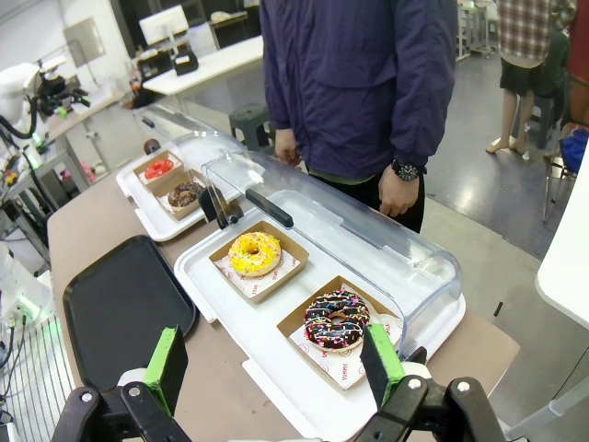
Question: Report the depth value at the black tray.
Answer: ~0.606 m

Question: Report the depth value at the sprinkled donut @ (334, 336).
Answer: ~0.441 m

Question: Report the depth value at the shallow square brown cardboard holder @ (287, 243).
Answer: ~0.609 m

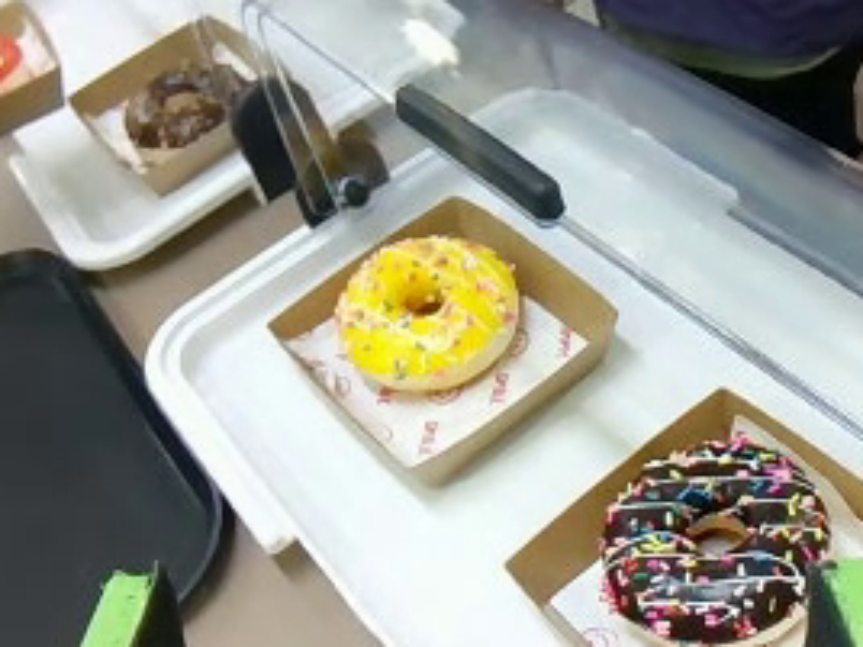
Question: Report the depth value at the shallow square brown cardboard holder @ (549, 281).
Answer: ~0.605 m

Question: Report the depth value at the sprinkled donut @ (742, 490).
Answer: ~0.466 m

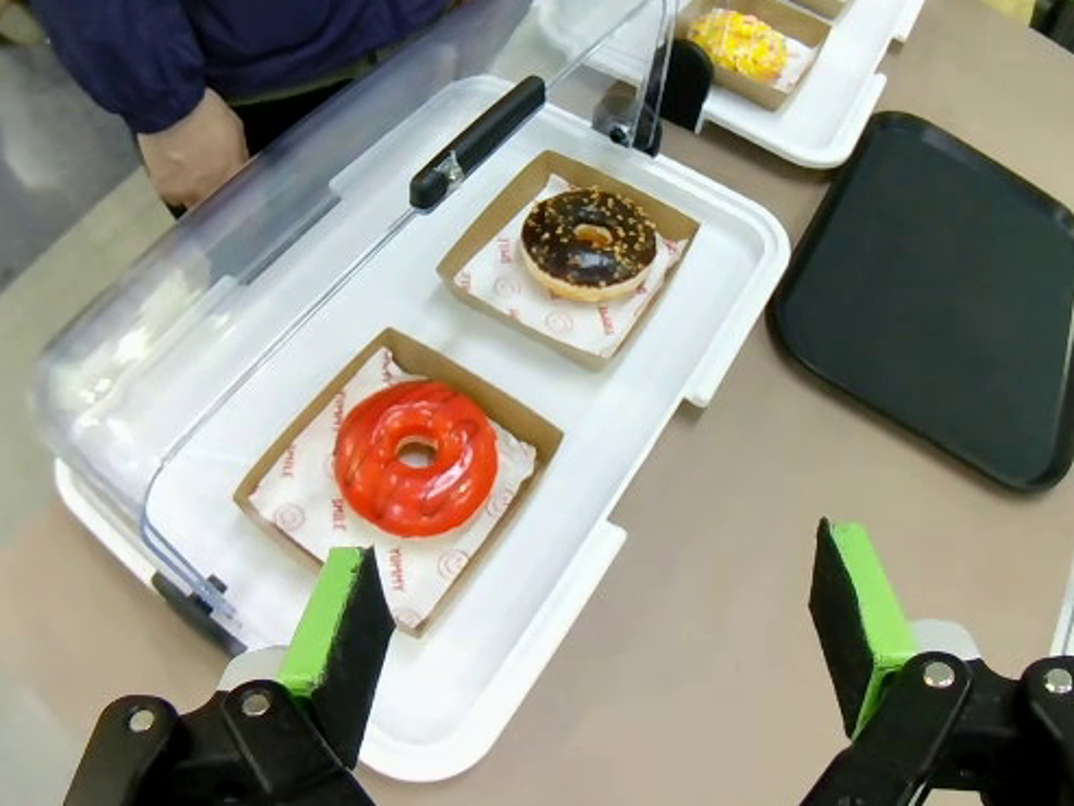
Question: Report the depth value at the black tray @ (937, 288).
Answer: ~0.585 m

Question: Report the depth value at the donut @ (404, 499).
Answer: ~0.405 m

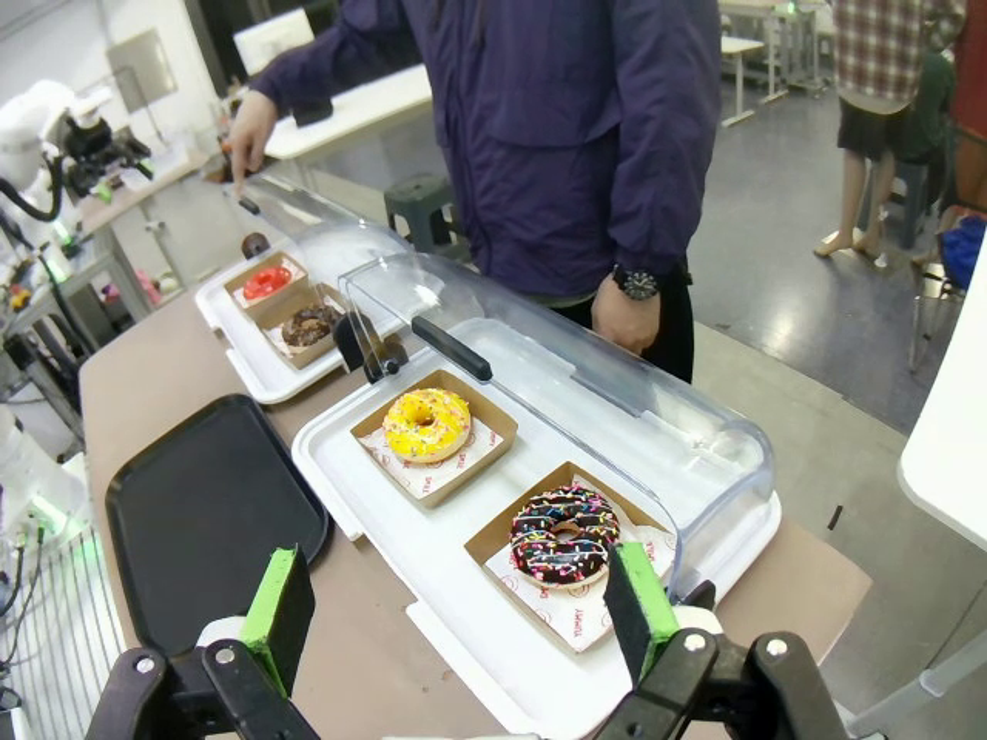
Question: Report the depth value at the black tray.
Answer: ~0.606 m

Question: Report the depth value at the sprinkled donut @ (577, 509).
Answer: ~0.467 m

